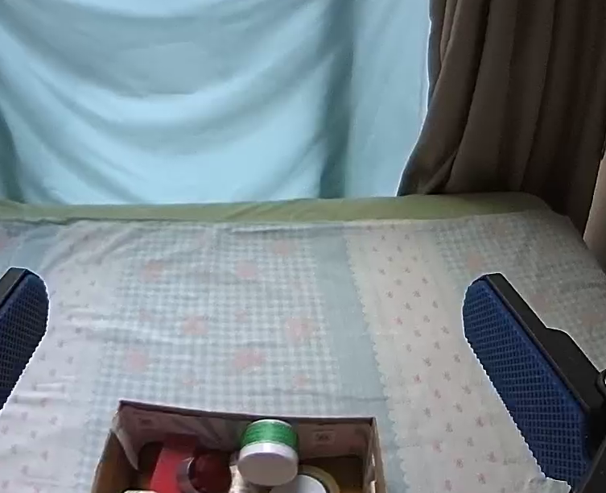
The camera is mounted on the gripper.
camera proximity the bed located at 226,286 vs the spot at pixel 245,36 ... The bed located at 226,286
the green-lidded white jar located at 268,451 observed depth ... 53.6 cm
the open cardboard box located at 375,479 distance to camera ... 53.0 cm
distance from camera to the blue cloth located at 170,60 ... 107.3 cm
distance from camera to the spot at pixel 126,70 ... 107.5 cm
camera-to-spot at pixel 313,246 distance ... 97.8 cm
